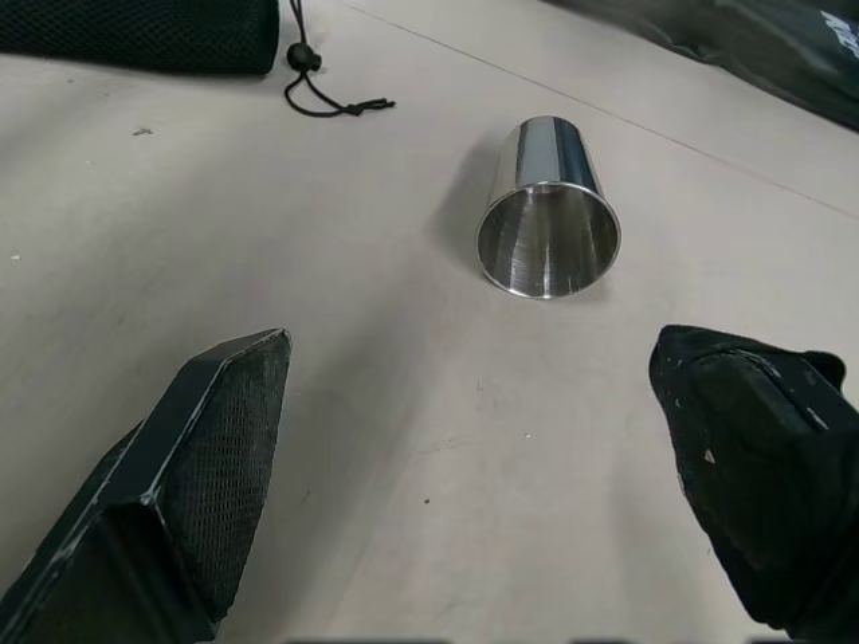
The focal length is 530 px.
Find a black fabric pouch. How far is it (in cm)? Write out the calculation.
Pixel: (761, 421)
Edge pixels: (754, 341), (754, 619)
Span in pixels = 619 - 341 = 278 px
Real span ~ 3.8 cm
Distance = focal length * real span / span in pixels = 530 * 3.8 / 278 = 7.2 cm
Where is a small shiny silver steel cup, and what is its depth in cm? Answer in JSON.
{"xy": [550, 227], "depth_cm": 25.8}
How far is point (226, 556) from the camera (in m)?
0.071
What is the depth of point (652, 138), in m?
0.359
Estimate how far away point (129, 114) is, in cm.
25.2
